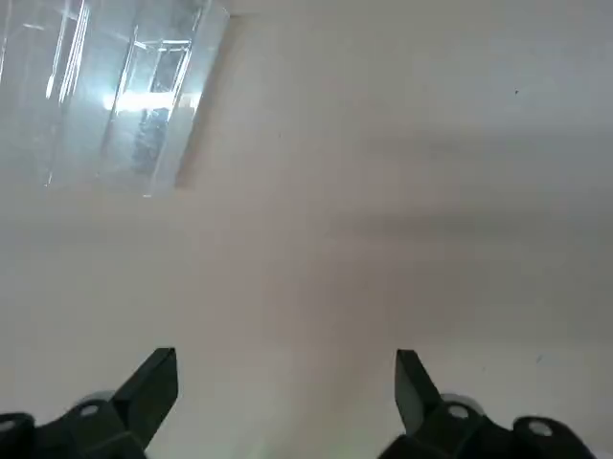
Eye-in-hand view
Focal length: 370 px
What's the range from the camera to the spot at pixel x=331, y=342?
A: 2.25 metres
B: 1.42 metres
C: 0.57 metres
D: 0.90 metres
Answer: C: 0.57 metres
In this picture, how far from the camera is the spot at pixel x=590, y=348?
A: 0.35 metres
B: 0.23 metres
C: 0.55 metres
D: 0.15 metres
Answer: C: 0.55 metres
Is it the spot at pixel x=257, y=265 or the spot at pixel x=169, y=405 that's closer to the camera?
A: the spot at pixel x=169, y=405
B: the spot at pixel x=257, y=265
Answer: A: the spot at pixel x=169, y=405
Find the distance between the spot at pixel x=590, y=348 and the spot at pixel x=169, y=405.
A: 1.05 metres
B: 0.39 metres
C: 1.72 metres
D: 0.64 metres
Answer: D: 0.64 metres
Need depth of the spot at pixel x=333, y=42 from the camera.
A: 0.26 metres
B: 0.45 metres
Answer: B: 0.45 metres
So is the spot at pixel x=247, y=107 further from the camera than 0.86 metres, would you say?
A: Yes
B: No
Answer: B: No
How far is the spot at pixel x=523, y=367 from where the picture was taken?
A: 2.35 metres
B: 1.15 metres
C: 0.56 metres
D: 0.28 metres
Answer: C: 0.56 metres
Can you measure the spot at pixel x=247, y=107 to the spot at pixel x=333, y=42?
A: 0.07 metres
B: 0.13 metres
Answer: B: 0.13 metres
